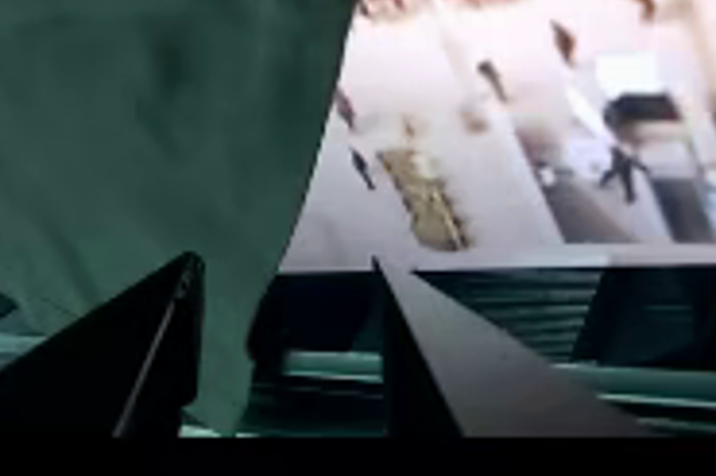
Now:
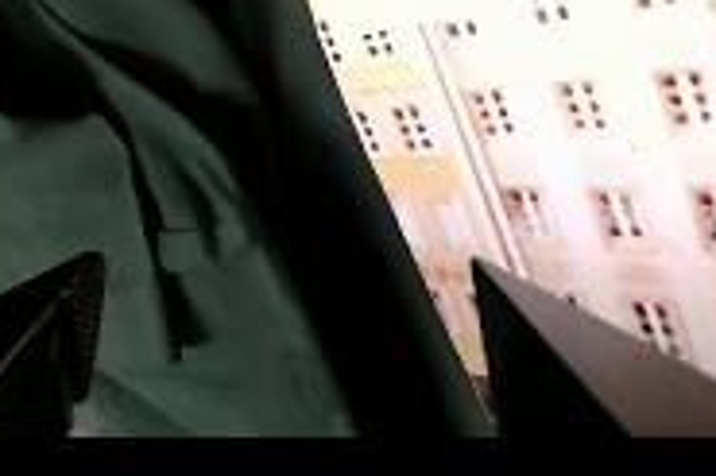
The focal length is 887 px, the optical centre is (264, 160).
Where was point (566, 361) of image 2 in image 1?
on the gripper
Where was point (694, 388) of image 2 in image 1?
on the gripper
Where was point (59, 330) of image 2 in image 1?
on the gripper
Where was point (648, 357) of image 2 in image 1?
on the gripper
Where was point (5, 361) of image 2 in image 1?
on the gripper
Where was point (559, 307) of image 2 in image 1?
on the gripper
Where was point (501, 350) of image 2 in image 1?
on the gripper
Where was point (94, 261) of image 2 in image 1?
on the gripper
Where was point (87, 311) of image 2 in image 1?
on the gripper
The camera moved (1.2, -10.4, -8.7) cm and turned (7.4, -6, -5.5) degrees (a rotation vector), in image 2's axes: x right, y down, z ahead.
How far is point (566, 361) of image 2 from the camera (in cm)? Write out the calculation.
Same point in image 1: it moves with the camera, so can't triangulate
Depth ≈ 14.7 cm
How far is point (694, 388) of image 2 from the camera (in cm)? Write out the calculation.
Same point in image 1: it moves with the camera, so can't triangulate
Depth ≈ 13.4 cm
